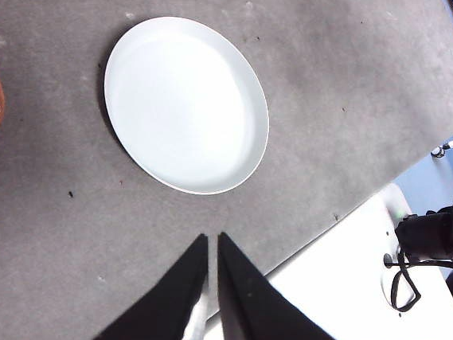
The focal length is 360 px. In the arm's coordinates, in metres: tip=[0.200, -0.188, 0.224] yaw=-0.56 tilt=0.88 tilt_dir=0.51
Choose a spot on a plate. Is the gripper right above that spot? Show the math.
Plate: at (185, 100)
Where the gripper would land: (84, 279)
Error right in the image ≈ 0.075 m
Error up in the image ≈ 0.176 m
Image right, in the arm's axes = (cos(yaw), sin(yaw)) = (cos(-0.56), sin(-0.56)) = (0.847, -0.531)
Image up, in the arm's axes = (-sin(yaw), cos(yaw)) = (0.531, 0.847)
Move = error right × image right + error up × image up = 0.075 × (0.847, -0.531) + 0.176 × (0.531, 0.847) = (0.157, 0.109) m
New position = tip + move = (0.200, -0.188) + (0.157, 0.109) = (0.357, -0.079) m
Distance to move = √(0.157² + 0.109²) = 0.191 m
Lined up (within 0.02 m)? 0.191 ≥ 0.02, so no
